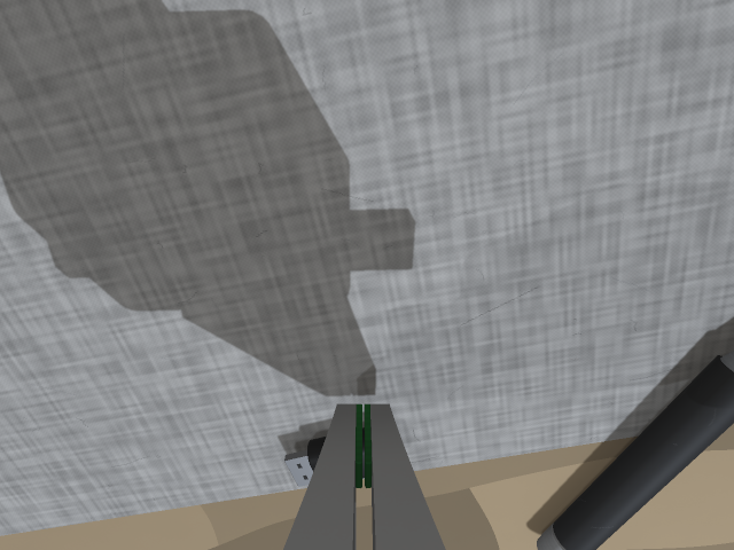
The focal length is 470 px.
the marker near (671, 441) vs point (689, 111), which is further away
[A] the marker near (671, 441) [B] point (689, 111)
A
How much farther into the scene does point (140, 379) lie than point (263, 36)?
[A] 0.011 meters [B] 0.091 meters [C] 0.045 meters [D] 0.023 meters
C
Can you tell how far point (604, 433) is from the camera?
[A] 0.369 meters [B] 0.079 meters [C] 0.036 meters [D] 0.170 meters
D
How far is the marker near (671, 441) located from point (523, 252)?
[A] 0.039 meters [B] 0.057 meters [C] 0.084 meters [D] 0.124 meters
C
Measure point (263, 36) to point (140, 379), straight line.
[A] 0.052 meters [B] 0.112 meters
B
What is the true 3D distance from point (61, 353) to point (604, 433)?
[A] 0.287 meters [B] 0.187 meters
B
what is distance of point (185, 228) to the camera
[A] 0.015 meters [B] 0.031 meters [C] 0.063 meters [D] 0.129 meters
D
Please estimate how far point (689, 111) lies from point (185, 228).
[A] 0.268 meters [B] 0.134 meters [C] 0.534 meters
B
